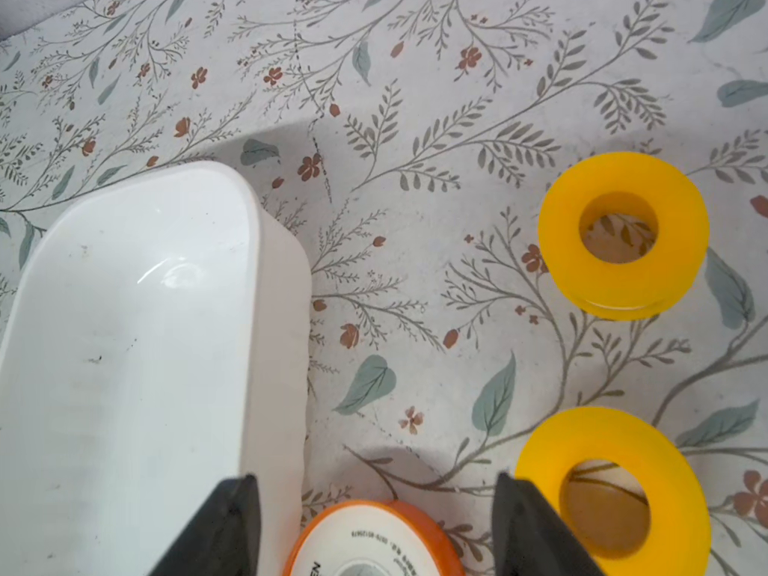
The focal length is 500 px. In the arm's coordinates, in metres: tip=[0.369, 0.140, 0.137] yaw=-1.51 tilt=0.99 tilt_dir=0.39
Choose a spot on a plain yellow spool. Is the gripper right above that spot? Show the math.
Plain yellow spool: at (671, 532)
Where the gripper would land: (518, 497)
Offset right in the image ≈ 0.051 m
Offset up in the image ≈ -0.008 m
Image right, in the arm's axes = (cos(yaw), sin(yaw)) = (cos(-1.51), sin(-1.51)) = (0.061, -0.998)
Image up, in the arm's axes = (-sin(yaw), cos(yaw)) = (0.998, 0.061)
Move = offset right · image right + offset up · image up = 0.051 · (0.061, -0.998) + (-0.008) · (0.998, 0.061) = (-0.005, -0.051) m
Target = tip + move = (0.369, 0.140) + (-0.005, -0.051) = (0.364, 0.089) m
Length of the move = √((-0.005)² + (-0.051)²) = 0.051 m
Lined up (within 0.02 m)? 0.051 ≥ 0.02, so no
